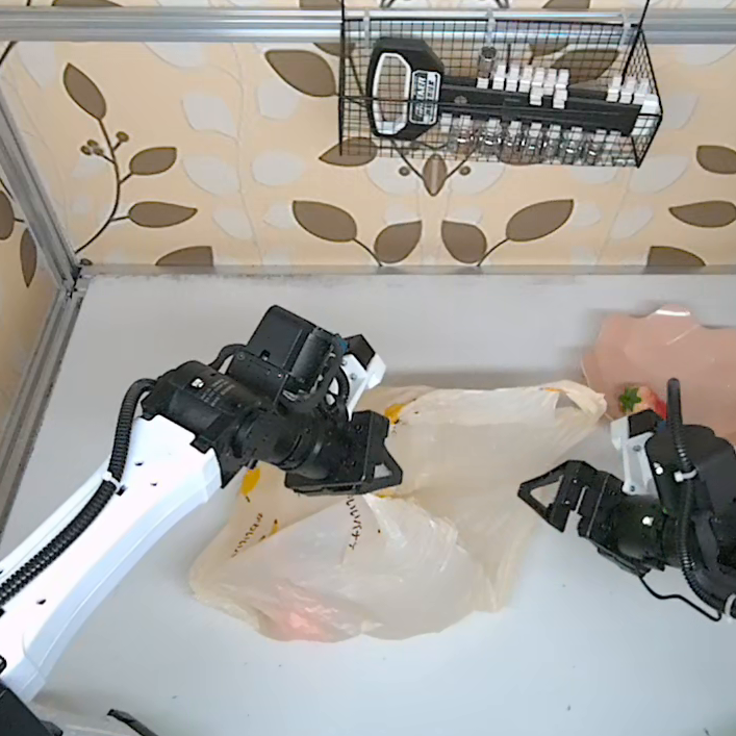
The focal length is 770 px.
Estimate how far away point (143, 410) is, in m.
0.530
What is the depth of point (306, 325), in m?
0.598
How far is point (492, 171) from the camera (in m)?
1.122
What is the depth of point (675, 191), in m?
1.136
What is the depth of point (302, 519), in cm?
77.4
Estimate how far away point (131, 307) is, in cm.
120.9
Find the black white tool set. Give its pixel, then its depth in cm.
(475, 109), 85.4 cm
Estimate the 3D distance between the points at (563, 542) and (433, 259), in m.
0.514
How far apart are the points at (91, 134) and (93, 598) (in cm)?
79.5
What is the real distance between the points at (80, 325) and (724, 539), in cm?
95.1
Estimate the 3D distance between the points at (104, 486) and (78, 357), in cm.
72.9
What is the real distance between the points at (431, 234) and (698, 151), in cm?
40.3
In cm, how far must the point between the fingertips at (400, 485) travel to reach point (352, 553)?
8.1
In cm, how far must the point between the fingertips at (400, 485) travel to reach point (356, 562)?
8.8
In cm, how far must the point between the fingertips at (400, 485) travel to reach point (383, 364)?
11.9
